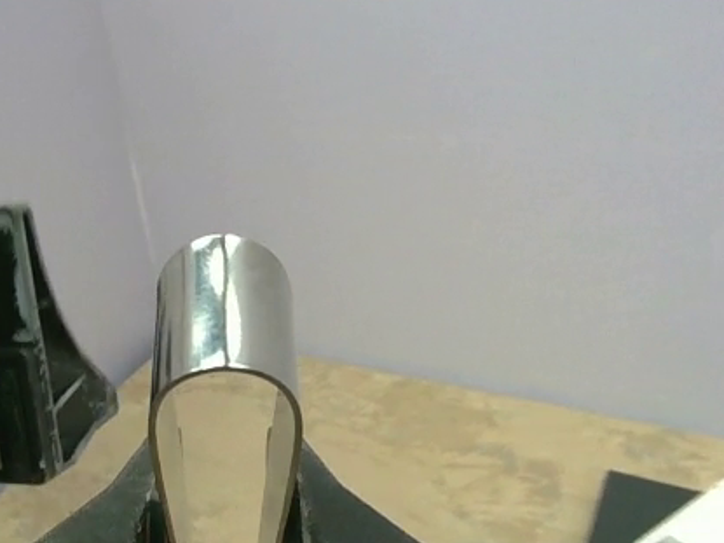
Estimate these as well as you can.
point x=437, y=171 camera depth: 66.1 cm
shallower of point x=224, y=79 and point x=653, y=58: point x=653, y=58
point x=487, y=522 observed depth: 58.3 cm
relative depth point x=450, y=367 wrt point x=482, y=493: 12.8 cm
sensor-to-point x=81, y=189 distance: 73.4 cm
